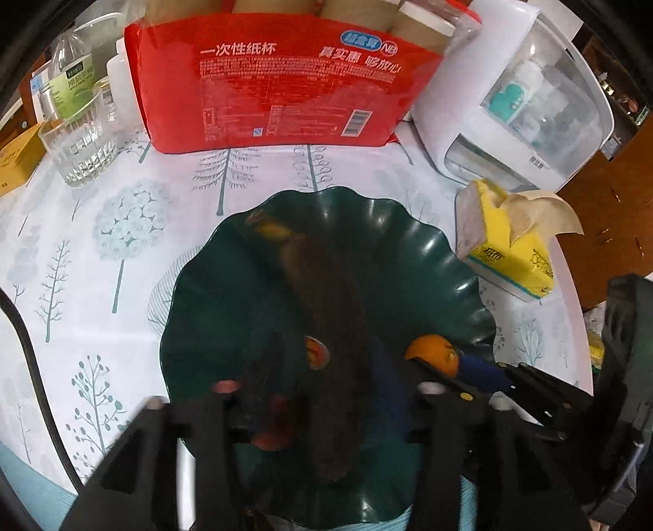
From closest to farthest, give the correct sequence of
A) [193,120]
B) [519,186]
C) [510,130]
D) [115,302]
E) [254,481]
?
[254,481]
[115,302]
[193,120]
[510,130]
[519,186]

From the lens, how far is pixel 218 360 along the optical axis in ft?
0.438

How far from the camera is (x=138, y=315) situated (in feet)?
0.456

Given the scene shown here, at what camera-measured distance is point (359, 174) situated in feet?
0.809

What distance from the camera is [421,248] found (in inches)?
7.83

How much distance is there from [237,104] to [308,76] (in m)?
0.064

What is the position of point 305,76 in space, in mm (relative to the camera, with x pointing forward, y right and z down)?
(157, -16, -163)

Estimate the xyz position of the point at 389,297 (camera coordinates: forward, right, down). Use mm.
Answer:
(186, 49, 16)

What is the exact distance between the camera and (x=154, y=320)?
0.142 metres

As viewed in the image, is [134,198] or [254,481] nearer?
[254,481]

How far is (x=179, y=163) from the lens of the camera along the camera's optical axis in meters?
0.198

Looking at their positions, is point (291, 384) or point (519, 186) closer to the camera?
point (291, 384)

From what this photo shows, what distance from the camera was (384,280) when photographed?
190 mm

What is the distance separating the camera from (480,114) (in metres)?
0.186

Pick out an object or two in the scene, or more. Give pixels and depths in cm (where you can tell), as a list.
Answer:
- glass (82, 143)
- dark brown overripe banana (327, 323)
- yellow tissue box (510, 241): 19.2 cm
- white appliance (510, 94)
- orange (435, 353): 14.3 cm
- dark green scalloped plate (429, 253): 19.8 cm

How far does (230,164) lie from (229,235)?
0.102 metres

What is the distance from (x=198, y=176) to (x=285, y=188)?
0.084 m

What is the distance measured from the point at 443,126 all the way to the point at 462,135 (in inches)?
1.16
